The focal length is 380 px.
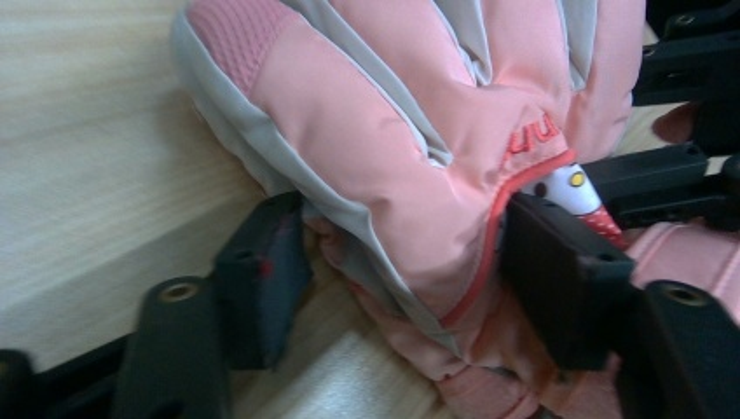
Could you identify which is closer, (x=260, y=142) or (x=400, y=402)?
(x=260, y=142)

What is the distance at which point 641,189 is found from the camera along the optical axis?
8.9 cm

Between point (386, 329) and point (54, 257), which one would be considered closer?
point (54, 257)

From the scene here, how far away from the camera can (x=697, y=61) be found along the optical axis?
0.125 m

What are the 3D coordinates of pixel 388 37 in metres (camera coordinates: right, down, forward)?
(0.004, -0.039, 0.085)

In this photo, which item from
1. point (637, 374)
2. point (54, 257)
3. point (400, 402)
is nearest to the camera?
point (637, 374)

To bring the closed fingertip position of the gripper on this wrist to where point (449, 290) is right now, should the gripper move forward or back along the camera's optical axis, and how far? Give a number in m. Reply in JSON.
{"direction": "back", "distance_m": 0.017}

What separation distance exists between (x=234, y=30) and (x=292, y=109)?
0.021 metres

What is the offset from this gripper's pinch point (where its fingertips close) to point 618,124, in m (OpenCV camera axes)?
(0.075, -0.036, 0.014)

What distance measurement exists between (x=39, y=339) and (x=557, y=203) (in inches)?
4.64

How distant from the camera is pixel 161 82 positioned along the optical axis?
0.356 ft

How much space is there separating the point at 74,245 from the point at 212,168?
0.122 ft

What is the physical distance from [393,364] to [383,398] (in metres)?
0.010

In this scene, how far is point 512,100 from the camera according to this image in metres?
0.100

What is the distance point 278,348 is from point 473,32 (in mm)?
92

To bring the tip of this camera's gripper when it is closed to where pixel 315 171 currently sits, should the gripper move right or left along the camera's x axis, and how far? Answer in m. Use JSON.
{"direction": "left", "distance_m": 0.021}

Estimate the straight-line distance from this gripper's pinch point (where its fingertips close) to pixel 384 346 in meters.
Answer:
0.035

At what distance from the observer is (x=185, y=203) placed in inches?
3.98

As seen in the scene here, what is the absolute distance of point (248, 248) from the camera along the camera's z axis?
69 mm

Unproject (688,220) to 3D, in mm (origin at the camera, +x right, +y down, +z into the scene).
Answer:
(77, 3, 91)

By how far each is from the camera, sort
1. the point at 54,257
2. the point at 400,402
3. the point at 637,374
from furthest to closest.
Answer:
the point at 400,402
the point at 54,257
the point at 637,374

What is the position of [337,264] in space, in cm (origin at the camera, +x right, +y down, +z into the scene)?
(-0.9, 1.6, 10.9)

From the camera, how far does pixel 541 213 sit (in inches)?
3.16

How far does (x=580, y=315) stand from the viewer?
0.217ft

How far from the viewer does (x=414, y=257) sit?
9.3 centimetres

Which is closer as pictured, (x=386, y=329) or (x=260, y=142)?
(x=260, y=142)

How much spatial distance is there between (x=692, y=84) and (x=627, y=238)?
81mm
